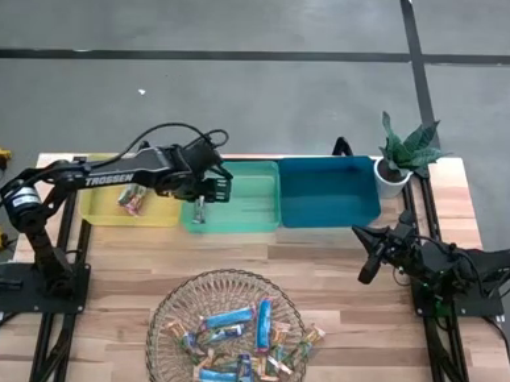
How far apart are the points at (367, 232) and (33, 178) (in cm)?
68.3
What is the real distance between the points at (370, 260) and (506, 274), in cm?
29.8
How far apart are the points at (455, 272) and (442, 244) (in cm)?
7.7
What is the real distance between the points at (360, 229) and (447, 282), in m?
0.22
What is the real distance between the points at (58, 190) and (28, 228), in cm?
8.6
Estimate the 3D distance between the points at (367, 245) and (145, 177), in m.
0.50
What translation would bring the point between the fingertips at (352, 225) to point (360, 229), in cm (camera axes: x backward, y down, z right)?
1.5, 0.9, 1.4
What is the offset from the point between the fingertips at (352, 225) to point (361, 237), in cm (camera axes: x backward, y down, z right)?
1.5, 2.7, 1.7
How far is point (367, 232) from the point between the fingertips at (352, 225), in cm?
3.5
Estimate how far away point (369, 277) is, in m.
0.88
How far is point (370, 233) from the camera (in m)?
0.94
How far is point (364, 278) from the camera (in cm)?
89.2
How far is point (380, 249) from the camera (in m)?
0.91
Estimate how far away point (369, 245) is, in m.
0.94
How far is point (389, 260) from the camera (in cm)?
90.1
